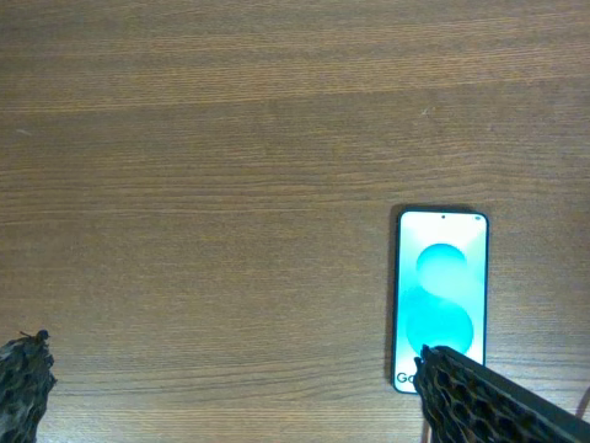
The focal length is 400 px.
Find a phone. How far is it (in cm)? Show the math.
Pixel: (441, 235)
Edges: (395, 300), (486, 303)
Apparent size = sqrt((486 - 395)^2 + (303 - 300)^2) = 91 px
True size ≈ 7.6 cm
Depth = focal length * true size / apparent size = 400 * 7.6 / 91 = 33.4 cm
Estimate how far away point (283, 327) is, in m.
0.359
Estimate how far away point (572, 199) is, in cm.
34.7
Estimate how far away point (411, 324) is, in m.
0.342
